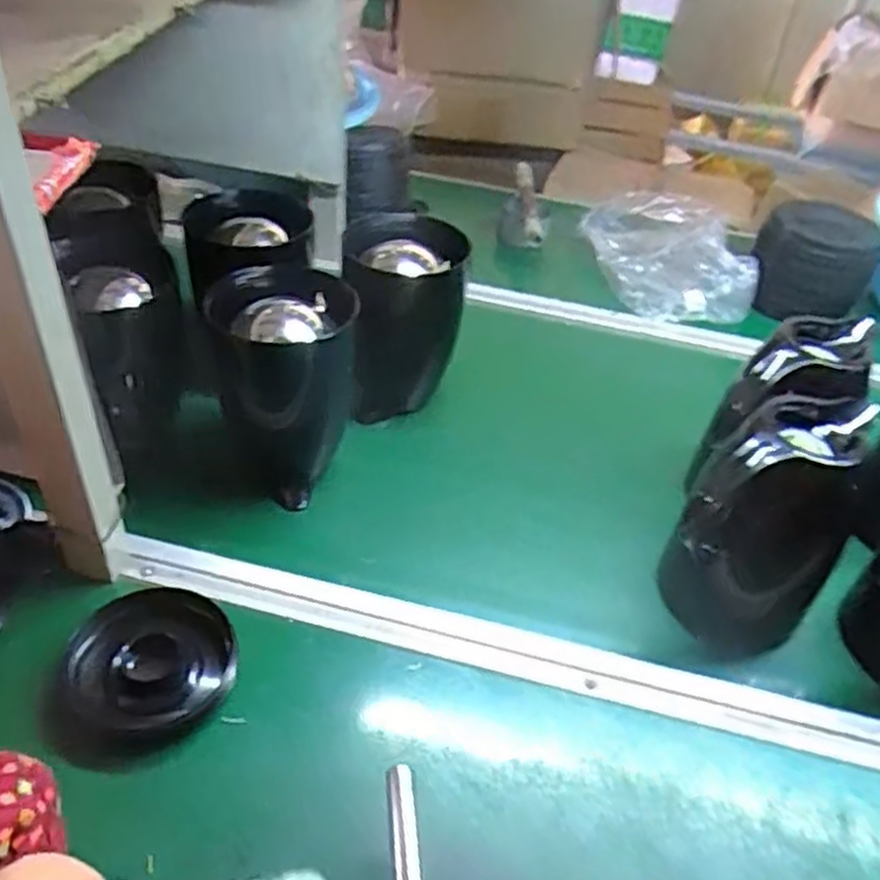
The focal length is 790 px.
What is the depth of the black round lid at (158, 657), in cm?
58.8
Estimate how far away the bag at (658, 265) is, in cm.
111.2
